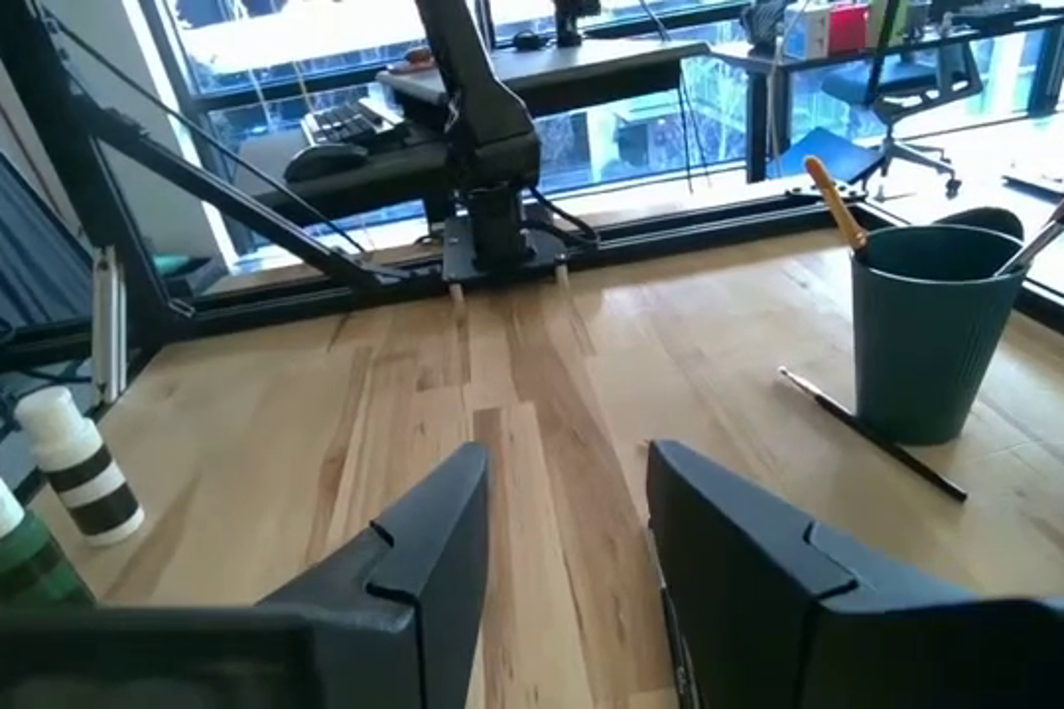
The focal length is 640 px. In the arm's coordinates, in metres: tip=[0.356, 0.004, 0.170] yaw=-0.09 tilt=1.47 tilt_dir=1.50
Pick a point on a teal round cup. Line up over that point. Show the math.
Teal round cup: at (932, 306)
Where the gripper would land: below the picture
Offset right in the picture ≈ 0.180 m
Offset up in the picture ≈ 0.203 m
Picture right, in the arm's axes = (cos(yaw), sin(yaw)) = (cos(-0.09), sin(-0.09)) = (0.996, -0.090)
Picture up, in the arm's axes = (-sin(yaw), cos(yaw)) = (0.090, 0.996)
Move = offset right × picture right + offset up × picture up = 0.180 × (0.996, -0.090) + 0.203 × (0.090, 0.996) = (0.198, 0.186) m
Target = tip + move = (0.356, 0.004) + (0.198, 0.186) = (0.554, 0.190) m
Length of the move = √(0.198² + 0.186²) = 0.272 m
Lined up before the move (within 0.02 m)? 0.272 ≥ 0.02, so no
